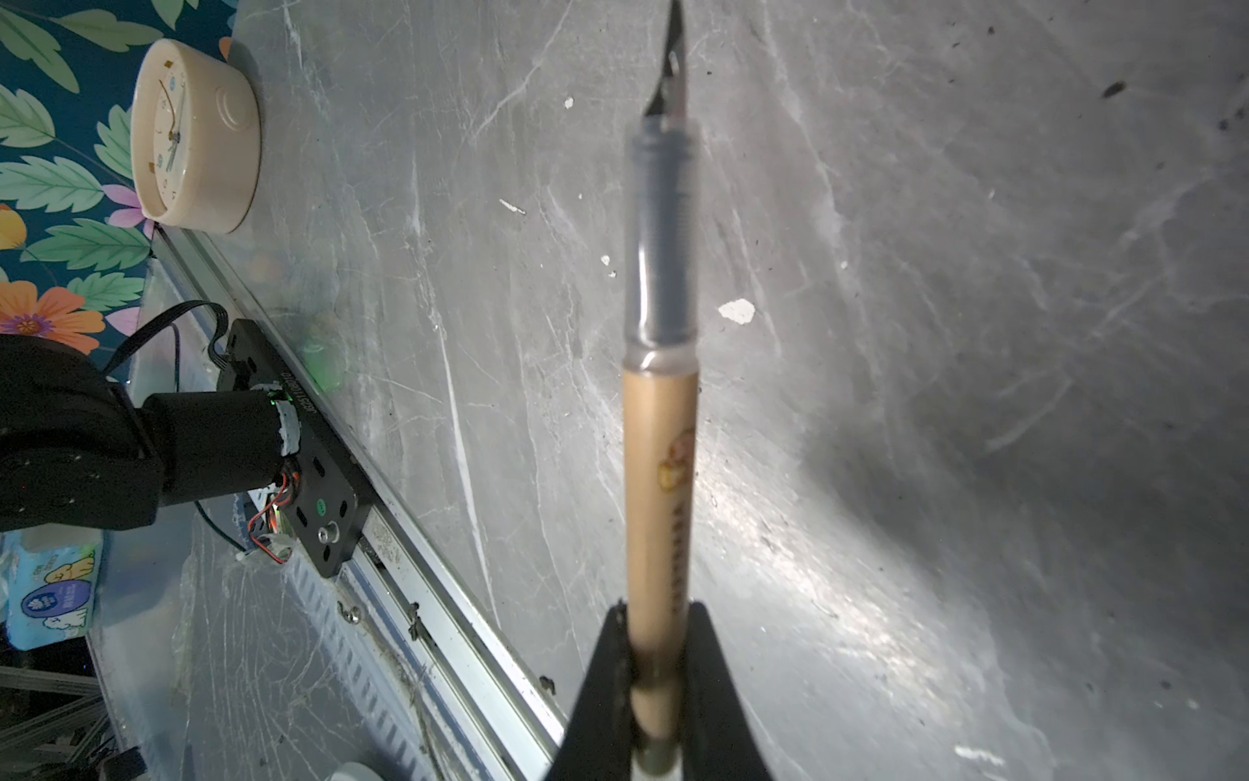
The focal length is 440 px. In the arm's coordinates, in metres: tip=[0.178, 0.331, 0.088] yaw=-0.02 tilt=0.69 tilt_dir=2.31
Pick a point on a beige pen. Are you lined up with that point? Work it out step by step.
Beige pen: pixel (665, 562)
Where the gripper would land if lowered vertically: (752, 526)
Error right in the picture ≈ 0.014 m (as if seen from straight overhead; perspective puts the point's pixel left of the landing spot)
Error up in the picture ≈ 0.021 m (as if seen from straight overhead; perspective puts the point's pixel below the landing spot)
Picture right, in the arm's axes = (cos(yaw), sin(yaw)) = (cos(-0.02), sin(-0.02)) = (1.000, -0.020)
Picture up, in the arm's axes = (-sin(yaw), cos(yaw)) = (0.020, 1.000)
Move = error right · picture right + error up · picture up = 0.014 · (1.000, -0.020) + 0.021 · (0.020, 1.000) = (0.014, 0.021) m
Goal = tip + move = (0.178, 0.331) + (0.014, 0.021) = (0.192, 0.352) m
Distance to move = √(0.014² + 0.021²) = 0.025 m
Lined up (within 0.02 m)? 0.025 ≥ 0.02, so no
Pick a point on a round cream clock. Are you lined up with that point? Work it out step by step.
Round cream clock: pixel (192, 115)
Where the gripper would land if lowered vertically: (752, 526)
Error right in the picture ≈ -0.378 m
Error up in the picture ≈ 0.221 m
Picture right, in the arm's axes = (cos(yaw), sin(yaw)) = (cos(-0.02), sin(-0.02)) = (1.000, -0.020)
Picture up, in the arm's axes = (-sin(yaw), cos(yaw)) = (0.020, 1.000)
Move = error right · picture right + error up · picture up = -0.378 · (1.000, -0.020) + 0.221 · (0.020, 1.000) = (-0.374, 0.229) m
Goal = tip + move = (0.178, 0.331) + (-0.374, 0.229) = (-0.196, 0.560) m
Distance to move = √((-0.374)² + 0.229²) = 0.439 m
Lined up (within 0.02 m)? 0.439 ≥ 0.02, so no
